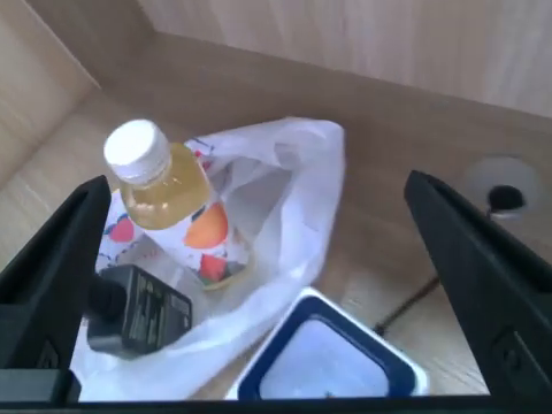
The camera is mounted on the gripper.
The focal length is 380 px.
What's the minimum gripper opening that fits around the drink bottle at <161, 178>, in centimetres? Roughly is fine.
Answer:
About 6 cm.
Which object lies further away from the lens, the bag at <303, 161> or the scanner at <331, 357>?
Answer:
The more distant is the bag.
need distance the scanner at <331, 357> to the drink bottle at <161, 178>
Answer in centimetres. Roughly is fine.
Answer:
roughly 16 cm
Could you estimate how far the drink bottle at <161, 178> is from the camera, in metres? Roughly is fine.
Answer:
Maybe 0.25 m.
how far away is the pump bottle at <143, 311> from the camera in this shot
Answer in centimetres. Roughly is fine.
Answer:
The camera is 29 cm from the pump bottle at <143, 311>.
